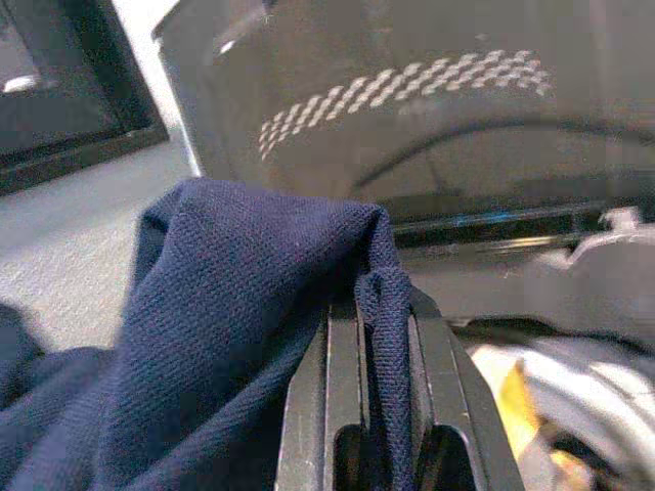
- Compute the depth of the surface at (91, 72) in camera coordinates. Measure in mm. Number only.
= 515
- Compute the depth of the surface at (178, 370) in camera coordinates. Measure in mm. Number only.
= 73
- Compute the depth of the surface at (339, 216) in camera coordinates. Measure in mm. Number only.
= 95
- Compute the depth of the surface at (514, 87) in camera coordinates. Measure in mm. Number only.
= 321
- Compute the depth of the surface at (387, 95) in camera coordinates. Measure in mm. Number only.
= 365
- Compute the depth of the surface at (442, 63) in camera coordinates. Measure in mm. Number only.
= 333
